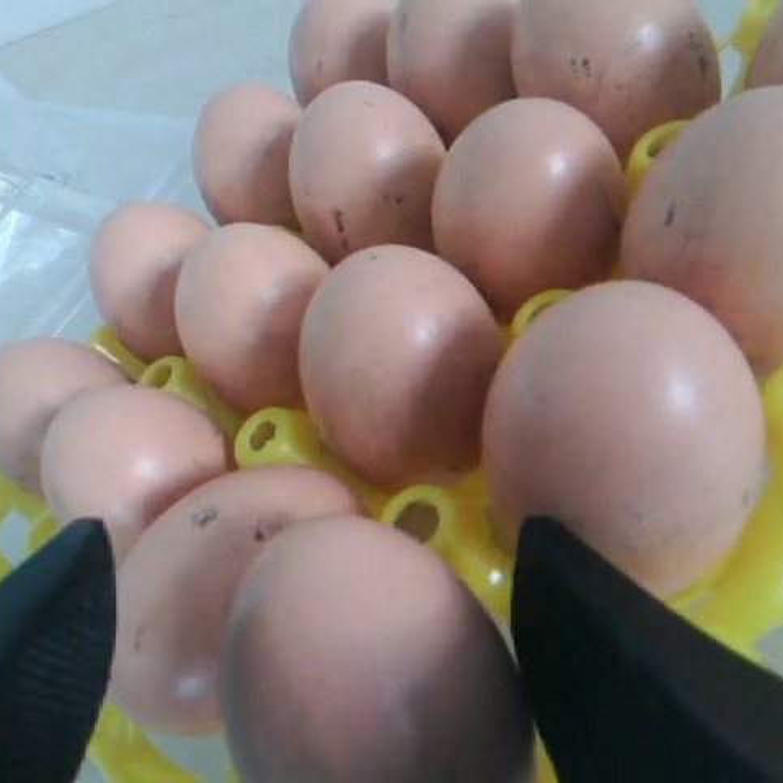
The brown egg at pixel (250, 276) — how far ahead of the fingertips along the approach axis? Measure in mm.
71 millimeters

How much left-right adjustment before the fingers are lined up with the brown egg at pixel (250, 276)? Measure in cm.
1.5 centimeters to the left

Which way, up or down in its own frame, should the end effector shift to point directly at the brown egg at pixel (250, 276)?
up

